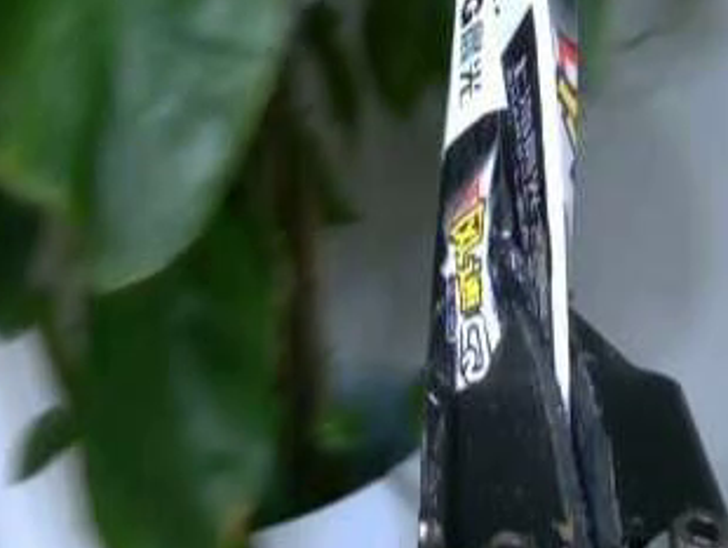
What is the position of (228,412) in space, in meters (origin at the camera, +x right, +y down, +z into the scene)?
(-0.080, 0.063, 0.469)

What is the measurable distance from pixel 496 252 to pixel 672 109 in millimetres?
796

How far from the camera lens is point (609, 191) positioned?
91.2 cm

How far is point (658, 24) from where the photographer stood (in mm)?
834

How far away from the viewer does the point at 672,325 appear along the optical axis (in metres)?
0.88

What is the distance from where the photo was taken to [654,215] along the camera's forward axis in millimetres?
878

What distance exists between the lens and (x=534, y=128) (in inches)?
4.83

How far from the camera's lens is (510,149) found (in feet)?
0.42

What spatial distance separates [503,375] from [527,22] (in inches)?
1.74

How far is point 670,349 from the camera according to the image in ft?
2.92

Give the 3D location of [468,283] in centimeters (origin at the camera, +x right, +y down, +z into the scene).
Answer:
(1.8, 0.1, 13.0)

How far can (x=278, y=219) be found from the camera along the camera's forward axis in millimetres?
521

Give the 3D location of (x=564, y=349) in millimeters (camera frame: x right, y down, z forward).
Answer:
(32, 9, 116)

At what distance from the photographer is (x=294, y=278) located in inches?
20.87

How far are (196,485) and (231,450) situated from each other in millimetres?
25
